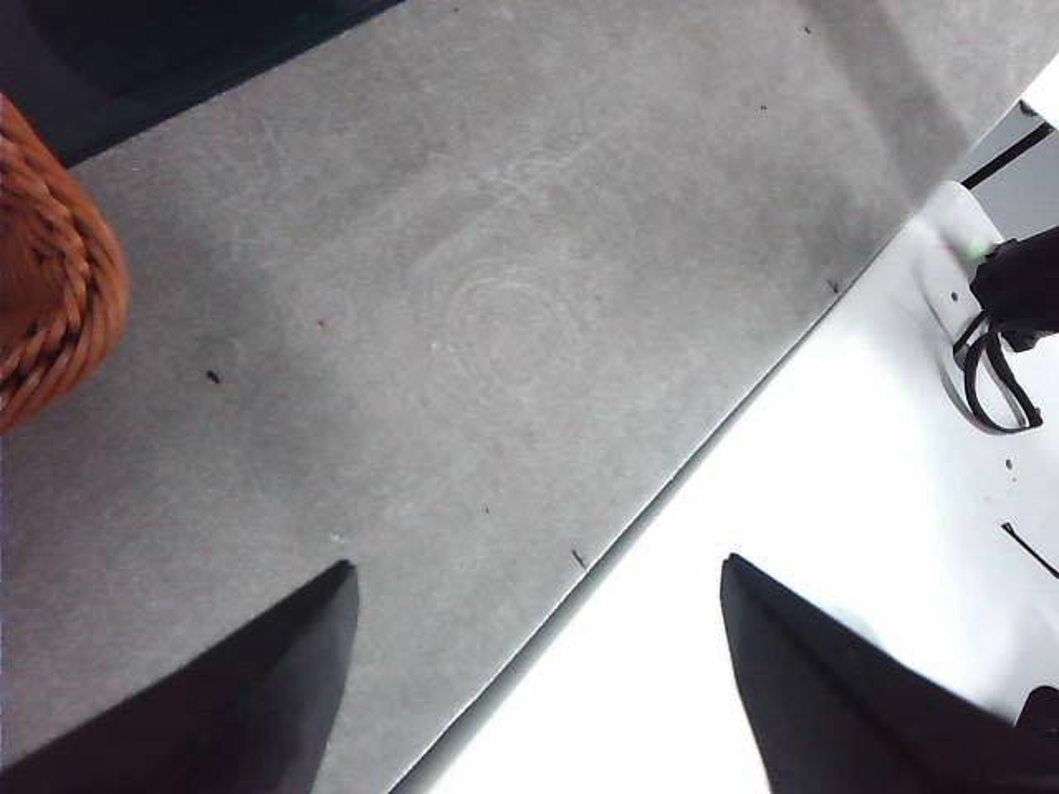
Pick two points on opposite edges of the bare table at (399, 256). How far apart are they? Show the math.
Actual size ≈ 24.2 cm
Opposite edges: (217, 97), (662, 488)
Size in the image = sqrt((662 - 217)^2 + (488 - 97)^2) = 592 px
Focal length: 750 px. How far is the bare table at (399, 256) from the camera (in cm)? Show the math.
Distance from the camera = focal length * actual size / size in the image = 750 * 24.2 / 592 = 30.7 cm
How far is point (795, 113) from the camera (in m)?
0.43
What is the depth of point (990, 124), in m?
0.52
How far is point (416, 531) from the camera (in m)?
0.29
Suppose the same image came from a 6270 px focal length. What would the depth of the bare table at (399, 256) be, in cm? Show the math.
Distance from the camera = focal length * actual size / size in the image = 6270 * 24.2 / 592 = 256.3 cm
